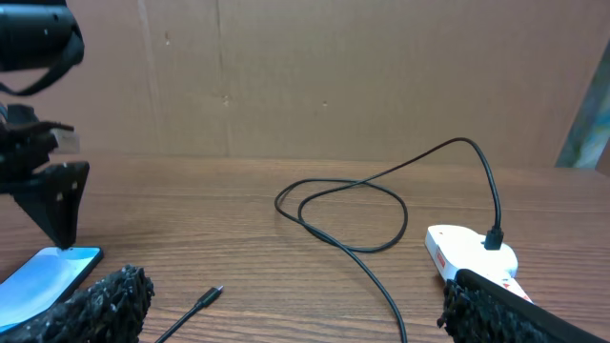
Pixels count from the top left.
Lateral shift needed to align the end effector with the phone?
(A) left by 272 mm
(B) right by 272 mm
A

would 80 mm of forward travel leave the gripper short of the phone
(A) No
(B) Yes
B

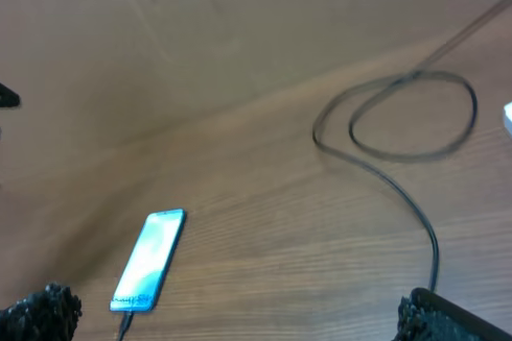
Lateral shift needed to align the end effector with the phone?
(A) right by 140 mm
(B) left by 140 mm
B

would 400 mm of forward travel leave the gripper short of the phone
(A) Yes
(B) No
B

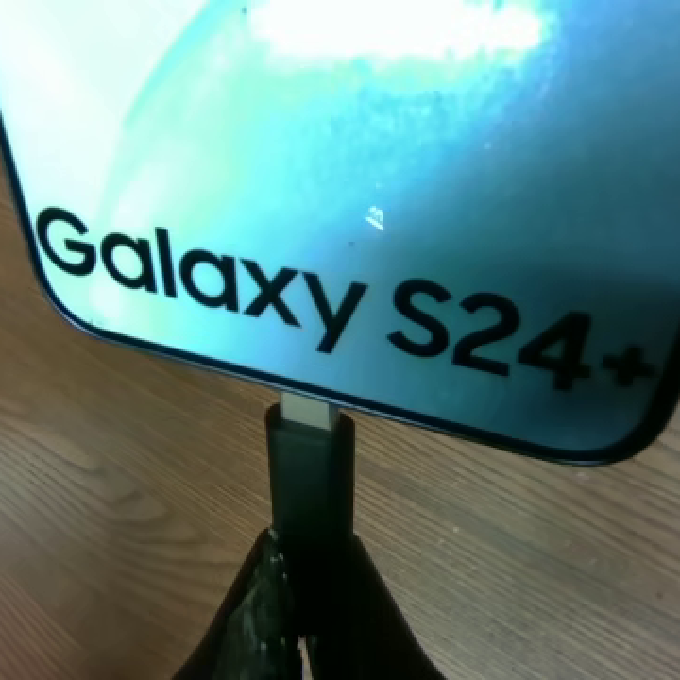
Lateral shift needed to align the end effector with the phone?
Right by 7 mm

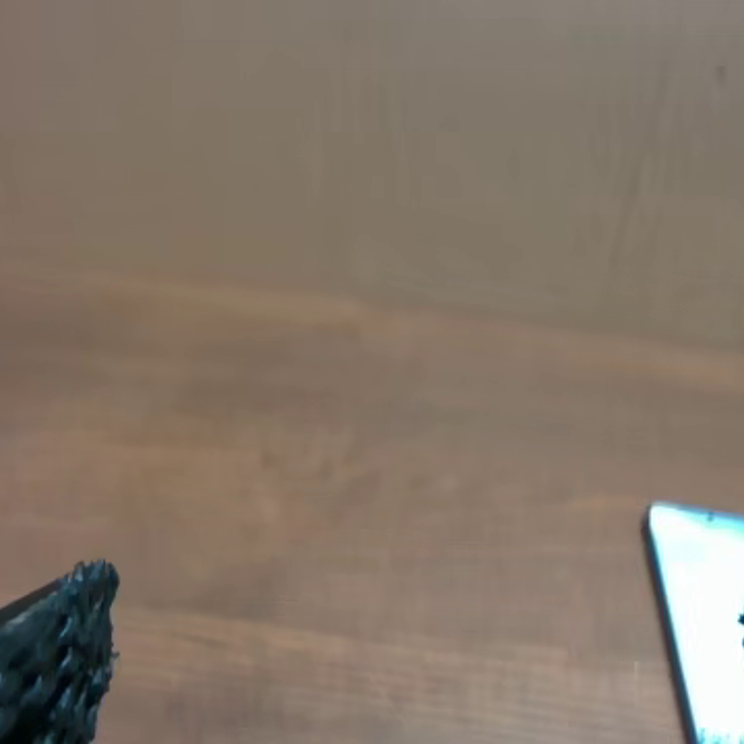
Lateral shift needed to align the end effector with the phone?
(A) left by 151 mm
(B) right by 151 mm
B

